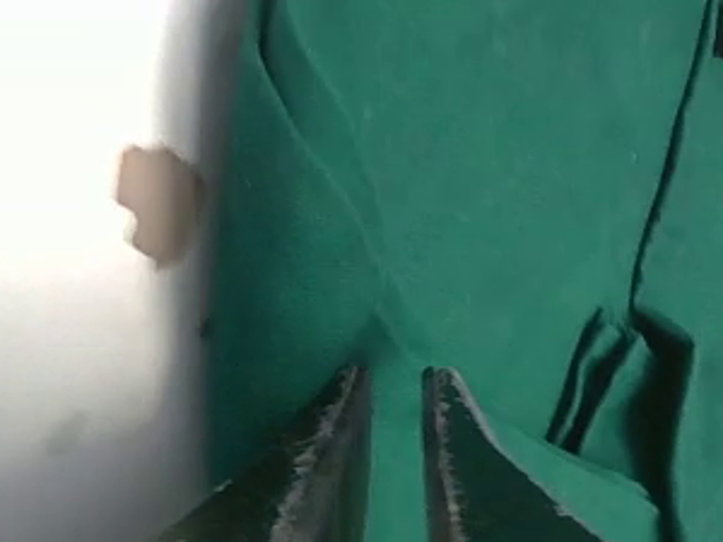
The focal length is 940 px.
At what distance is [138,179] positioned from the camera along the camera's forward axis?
105mm

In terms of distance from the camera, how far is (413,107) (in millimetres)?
147

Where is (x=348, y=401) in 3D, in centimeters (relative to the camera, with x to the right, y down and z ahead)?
(-0.2, 1.7, 12.7)

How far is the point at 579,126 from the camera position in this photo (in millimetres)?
204

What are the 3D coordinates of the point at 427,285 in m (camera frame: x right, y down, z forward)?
(0.012, 0.002, 0.169)

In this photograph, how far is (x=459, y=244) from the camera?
17.4 cm

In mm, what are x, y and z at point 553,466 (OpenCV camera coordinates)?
(45, 46, 220)

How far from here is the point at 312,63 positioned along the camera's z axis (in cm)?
12.0

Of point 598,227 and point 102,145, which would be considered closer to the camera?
point 102,145

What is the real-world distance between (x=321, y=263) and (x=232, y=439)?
27 millimetres

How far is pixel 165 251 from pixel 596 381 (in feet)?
0.55

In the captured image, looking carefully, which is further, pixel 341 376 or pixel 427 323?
pixel 427 323

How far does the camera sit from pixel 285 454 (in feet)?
0.35

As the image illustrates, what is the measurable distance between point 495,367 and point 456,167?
0.187 feet

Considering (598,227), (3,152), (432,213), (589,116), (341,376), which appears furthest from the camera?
(598,227)

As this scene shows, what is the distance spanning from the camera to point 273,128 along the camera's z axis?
115 millimetres

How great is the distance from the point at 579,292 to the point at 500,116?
0.08 metres

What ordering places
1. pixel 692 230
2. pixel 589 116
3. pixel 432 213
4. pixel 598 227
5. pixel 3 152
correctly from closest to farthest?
pixel 3 152 → pixel 432 213 → pixel 589 116 → pixel 598 227 → pixel 692 230

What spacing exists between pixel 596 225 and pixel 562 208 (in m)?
0.03

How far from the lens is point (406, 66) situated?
14.1cm

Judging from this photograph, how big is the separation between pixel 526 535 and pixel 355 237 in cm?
6.2

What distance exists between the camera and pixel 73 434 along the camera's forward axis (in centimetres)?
10.9

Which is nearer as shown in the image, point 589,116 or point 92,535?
point 92,535
